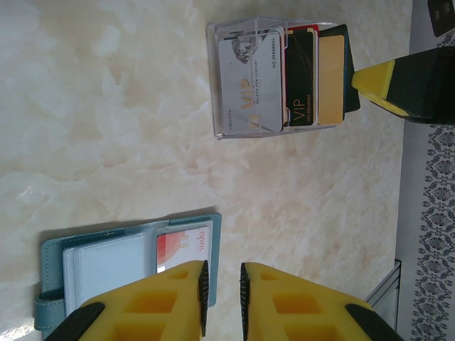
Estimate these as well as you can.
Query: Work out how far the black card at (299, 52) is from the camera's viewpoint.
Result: Maybe 26.0cm.
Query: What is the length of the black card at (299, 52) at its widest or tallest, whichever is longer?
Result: Looks like 8.9cm.
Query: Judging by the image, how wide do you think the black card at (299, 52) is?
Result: About 2.6cm, judging by the image.
